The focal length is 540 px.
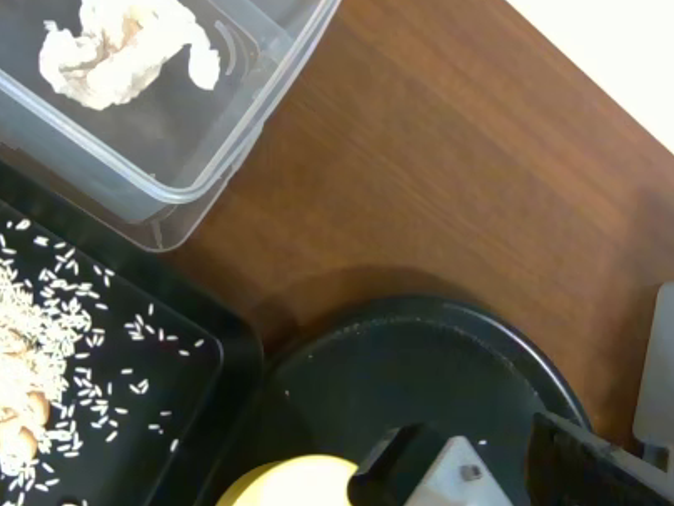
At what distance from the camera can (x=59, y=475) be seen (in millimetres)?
266

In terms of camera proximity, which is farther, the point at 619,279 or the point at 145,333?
the point at 619,279

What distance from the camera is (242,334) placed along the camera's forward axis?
0.997 feet

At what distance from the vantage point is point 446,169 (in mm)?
456

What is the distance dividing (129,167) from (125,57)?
3.81 inches

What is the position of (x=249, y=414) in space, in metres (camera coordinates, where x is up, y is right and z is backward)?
(-0.099, -0.054, -0.326)

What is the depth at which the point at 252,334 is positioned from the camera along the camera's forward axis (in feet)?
0.977

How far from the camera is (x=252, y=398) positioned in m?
0.299

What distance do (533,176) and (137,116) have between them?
13.84 inches

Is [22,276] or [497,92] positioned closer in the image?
[22,276]

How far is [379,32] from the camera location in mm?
445

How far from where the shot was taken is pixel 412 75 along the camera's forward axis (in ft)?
1.493

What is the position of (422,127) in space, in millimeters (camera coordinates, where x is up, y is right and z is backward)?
(101, 68, -451)

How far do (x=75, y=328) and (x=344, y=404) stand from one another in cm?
17.9

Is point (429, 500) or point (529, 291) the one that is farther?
point (529, 291)

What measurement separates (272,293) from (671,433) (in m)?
0.373

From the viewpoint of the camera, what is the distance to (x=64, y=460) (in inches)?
10.56
